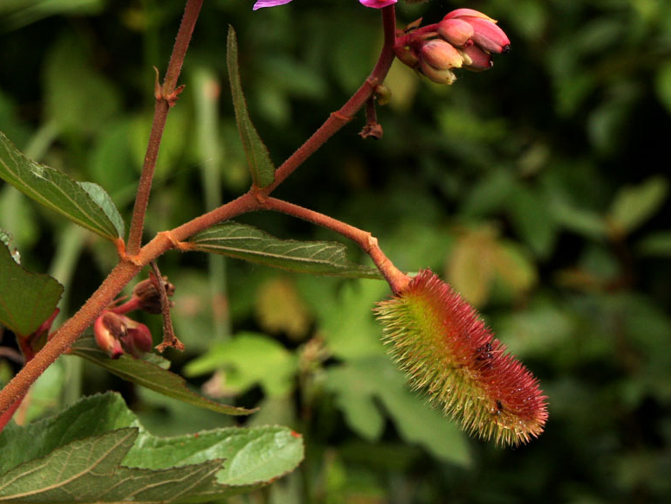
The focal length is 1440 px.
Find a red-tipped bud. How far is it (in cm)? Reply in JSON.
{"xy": [461, 363], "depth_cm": 32.9}
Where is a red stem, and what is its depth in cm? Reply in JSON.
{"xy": [161, 113], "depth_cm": 34.4}
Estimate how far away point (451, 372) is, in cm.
33.0
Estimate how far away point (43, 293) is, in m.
0.354
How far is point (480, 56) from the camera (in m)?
0.345
